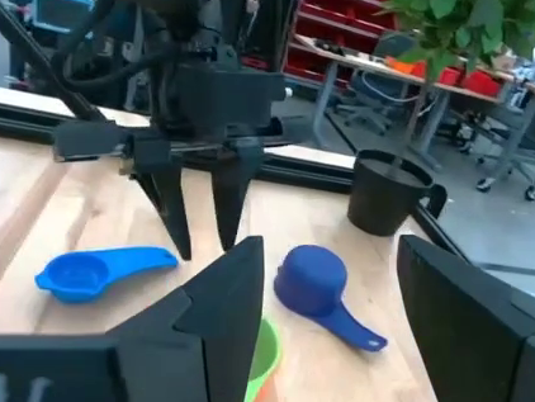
the green plastic cup camera range ... 30 centimetres
horizontal and vertical gripper correction for the green plastic cup ... Left by 3 centimetres, then down by 16 centimetres
